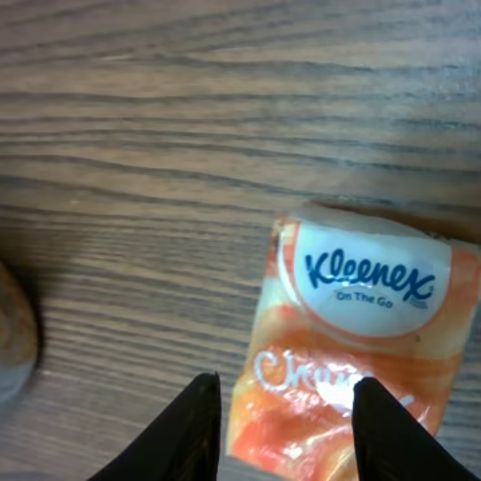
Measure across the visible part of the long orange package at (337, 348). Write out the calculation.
Real size ≈ 4.9 cm
Endpoints: (253, 328), (454, 377)
Apparent size = √((454 − 253)² + (377 − 328)²) = 207 px
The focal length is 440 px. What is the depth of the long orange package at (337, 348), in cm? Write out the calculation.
Distance from the camera = focal length × real size / apparent size = 440 × 4.9 / 207 = 10.4 cm
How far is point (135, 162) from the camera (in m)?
0.144
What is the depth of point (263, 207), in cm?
13.4
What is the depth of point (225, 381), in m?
0.148
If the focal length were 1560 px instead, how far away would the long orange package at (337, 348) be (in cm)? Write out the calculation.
Distance from the camera = focal length × real size / apparent size = 1560 × 4.9 / 207 = 36.9 cm
